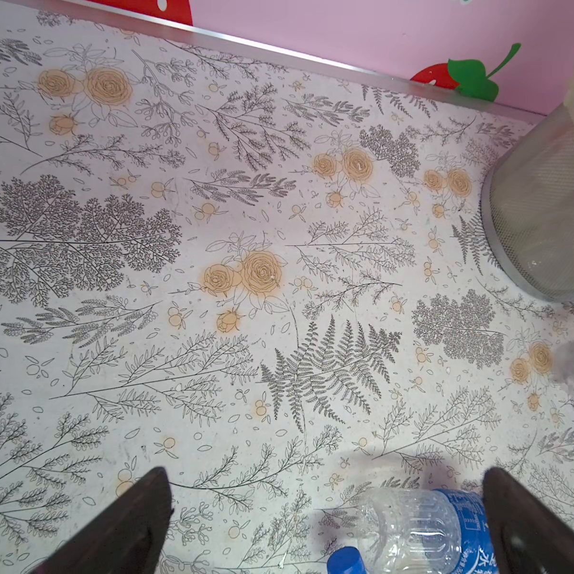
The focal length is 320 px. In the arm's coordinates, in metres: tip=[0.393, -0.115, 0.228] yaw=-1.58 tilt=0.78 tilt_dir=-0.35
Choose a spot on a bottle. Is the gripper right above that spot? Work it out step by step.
Bottle: pixel (424, 531)
Going straight down, the gripper lands at: (259, 417)
Offset right in the picture ≈ 0.135 m
Offset up in the picture ≈ -0.086 m
Picture right, in the arm's axes = (cos(yaw), sin(yaw)) = (cos(-1.58), sin(-1.58)) = (-0.009, -1.000)
Picture up, in the arm's axes = (-sin(yaw), cos(yaw)) = (1.000, -0.009)
Move = offset right × picture right + offset up × picture up = 0.135 × (-0.009, -1.000) + (-0.086) × (1.000, -0.009) = (-0.087, -0.134) m
New position = tip + move = (0.393, -0.115) + (-0.087, -0.134) = (0.306, -0.249) m
Distance to move = √((-0.087)² + (-0.134)²) = 0.160 m
Lined up (within 0.02 m)? 0.160 ≥ 0.02, so no
